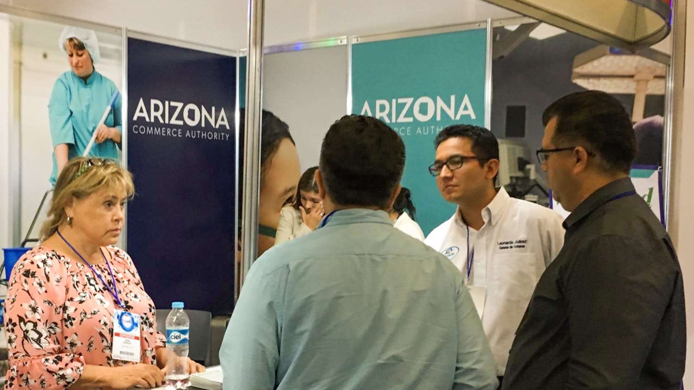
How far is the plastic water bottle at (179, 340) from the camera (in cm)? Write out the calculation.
Opposite edges: (176, 301), (178, 389)
True span ≈ 29.9 cm
Apparent span = √((178 − 176)² + (389 − 301)²) = 88 px
Focal length ≈ 670 px
Distance = focal length × true span / apparent span = 670 × 29.9 / 88 = 227.6 cm
